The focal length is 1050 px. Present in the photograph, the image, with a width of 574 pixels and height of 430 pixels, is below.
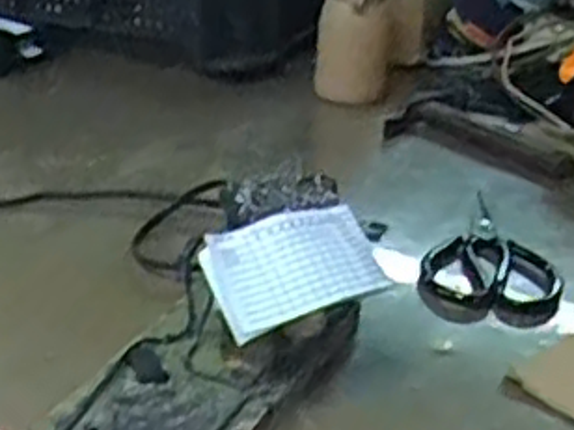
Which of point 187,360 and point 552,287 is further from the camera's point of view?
point 552,287

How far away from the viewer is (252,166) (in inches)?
39.86

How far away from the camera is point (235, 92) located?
1.18 meters

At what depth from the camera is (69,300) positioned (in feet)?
2.50

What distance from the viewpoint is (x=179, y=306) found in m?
0.68

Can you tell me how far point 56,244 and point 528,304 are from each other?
360 mm

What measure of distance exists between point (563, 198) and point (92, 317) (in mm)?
481

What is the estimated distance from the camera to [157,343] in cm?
66.0

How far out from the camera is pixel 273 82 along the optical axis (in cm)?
115.4

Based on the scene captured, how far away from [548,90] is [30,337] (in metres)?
0.58

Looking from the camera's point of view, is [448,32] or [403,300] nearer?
[403,300]

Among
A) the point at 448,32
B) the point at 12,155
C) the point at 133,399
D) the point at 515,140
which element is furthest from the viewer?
the point at 12,155

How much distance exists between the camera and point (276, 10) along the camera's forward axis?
1.13m

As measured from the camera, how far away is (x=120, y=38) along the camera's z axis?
1.24 m

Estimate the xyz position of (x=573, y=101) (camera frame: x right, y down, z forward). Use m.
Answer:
(0.275, -0.109, 1.021)

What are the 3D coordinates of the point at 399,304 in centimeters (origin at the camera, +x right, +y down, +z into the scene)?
(7.9, 6.3, 73.5)

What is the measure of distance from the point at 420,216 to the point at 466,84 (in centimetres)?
27.5

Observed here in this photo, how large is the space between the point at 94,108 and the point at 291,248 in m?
0.71

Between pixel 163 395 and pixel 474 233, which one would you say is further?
pixel 474 233

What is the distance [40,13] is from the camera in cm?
127.4

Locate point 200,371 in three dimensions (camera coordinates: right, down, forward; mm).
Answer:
(-53, 96, 636)

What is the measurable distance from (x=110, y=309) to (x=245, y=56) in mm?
478

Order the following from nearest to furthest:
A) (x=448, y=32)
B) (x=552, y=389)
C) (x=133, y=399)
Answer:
(x=133, y=399) < (x=552, y=389) < (x=448, y=32)
